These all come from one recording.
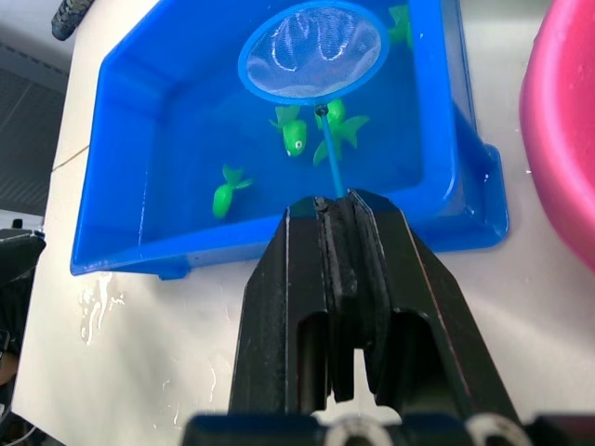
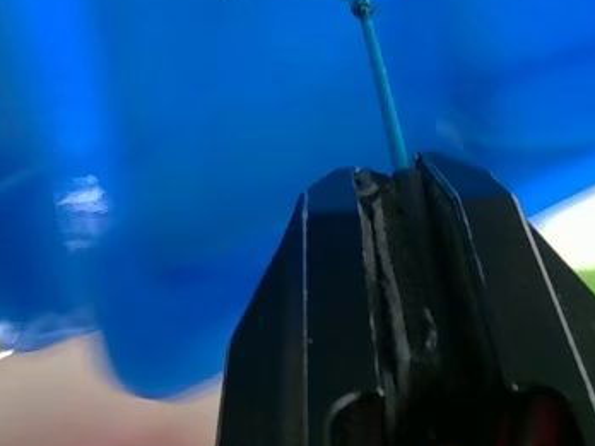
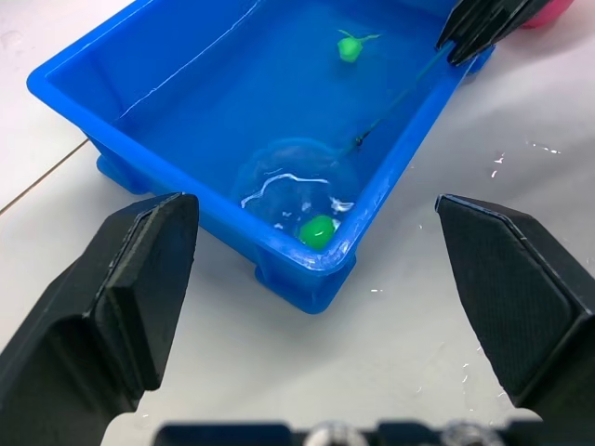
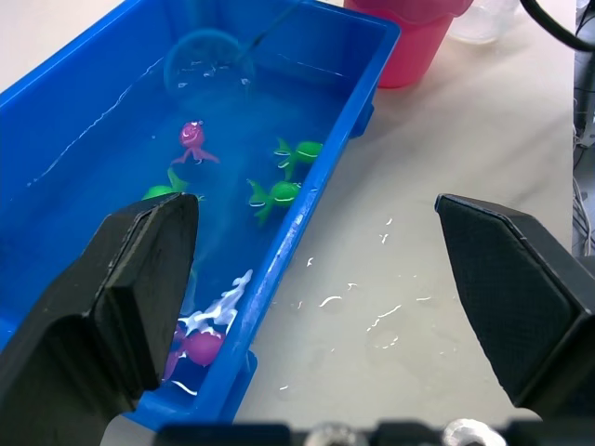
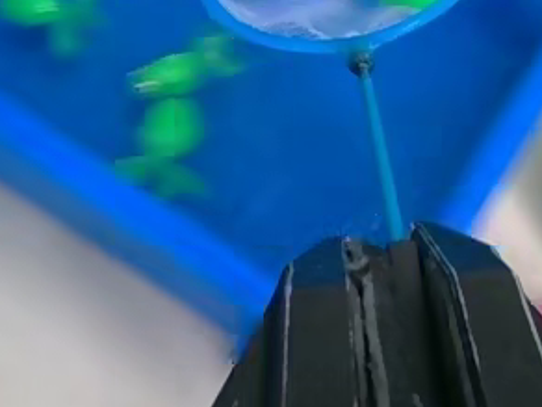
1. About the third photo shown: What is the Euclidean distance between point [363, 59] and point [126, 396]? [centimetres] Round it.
30 centimeters
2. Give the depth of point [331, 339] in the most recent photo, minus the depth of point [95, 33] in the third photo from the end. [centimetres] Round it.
-15 centimeters
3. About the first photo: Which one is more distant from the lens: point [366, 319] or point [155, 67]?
point [155, 67]
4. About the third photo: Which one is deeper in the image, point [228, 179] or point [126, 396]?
point [228, 179]
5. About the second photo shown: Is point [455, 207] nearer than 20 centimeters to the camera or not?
yes
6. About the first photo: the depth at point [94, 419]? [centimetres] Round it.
37 centimeters
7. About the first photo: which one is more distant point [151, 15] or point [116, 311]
point [116, 311]
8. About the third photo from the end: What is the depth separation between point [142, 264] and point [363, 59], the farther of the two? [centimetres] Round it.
23 centimeters
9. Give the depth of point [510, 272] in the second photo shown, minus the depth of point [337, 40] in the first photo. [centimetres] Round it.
-12 centimeters
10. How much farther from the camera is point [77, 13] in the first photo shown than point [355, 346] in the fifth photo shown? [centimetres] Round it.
63 centimeters
